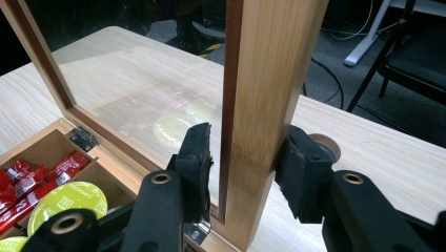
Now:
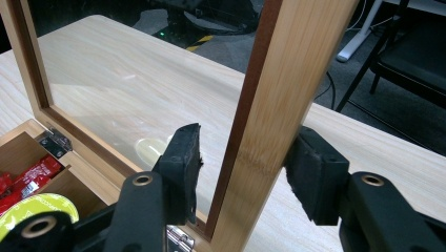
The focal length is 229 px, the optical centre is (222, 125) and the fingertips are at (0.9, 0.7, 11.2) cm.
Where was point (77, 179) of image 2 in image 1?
[104, 169]
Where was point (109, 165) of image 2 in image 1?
[131, 158]
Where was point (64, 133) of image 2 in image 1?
[89, 130]
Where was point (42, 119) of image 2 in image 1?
[69, 118]
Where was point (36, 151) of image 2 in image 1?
[65, 147]
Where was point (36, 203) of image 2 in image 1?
[70, 189]
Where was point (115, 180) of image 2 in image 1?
[138, 170]
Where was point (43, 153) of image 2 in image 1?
[72, 149]
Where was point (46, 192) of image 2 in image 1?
[78, 181]
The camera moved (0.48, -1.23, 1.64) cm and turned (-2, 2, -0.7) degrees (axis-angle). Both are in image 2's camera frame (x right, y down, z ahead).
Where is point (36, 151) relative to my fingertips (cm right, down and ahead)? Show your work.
Same point in image 1: (65, 147)
Lens distortion: small
Corrected for the turn = (65, 147) rotated by (2, -2, 0.7) degrees = (53, 137)
Parallax in x = 53 - 36 = 17 px
Pixels from centre = 53 - 222 = -169 px
Depth = (focal length * move right - pixels from centre * move ahead) / parallax = (229 * 0.48 - (-169) * 1.64) / 17 = (109.92 - (-277.16)) / 17 = 387.08 / 17 = 22.8 cm
Right of the camera ~ -18.7 cm
Down from the camera ~ 2.6 cm
Offset = (right, down, depth) - fingertips = (-18.7, 2.6, 22.8) - (0.9, 0.7, 11.2) = (-19.6, 1.9, 11.6) cm
Between the fingers? no
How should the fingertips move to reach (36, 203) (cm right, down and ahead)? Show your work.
Same point in image 1: (70, 189)
Lens distortion: small
Corrected for the turn = (70, 189) rotated by (2, -2, 0.7) degrees = (59, 180)
Parallax in x = 59 - 36 = 23 px
Pixels from centre = 59 - 222 = -163 px
Depth = (focal length * move right - pixels from centre * move ahead) / parallax = (229 * 0.48 - (-163) * 1.64) / 23 = (109.92 - (-267.32)) / 23 = 377.24 / 23 = 16.4 cm
Right of the camera ~ -13.5 cm
Down from the camera ~ 5.6 cm
Offset = (right, down, depth) - fingertips = (-13.5, 5.6, 16.4) - (0.9, 0.7, 11.2) = (-14.4, 4.9, 5.2) cm
Between the fingers? no
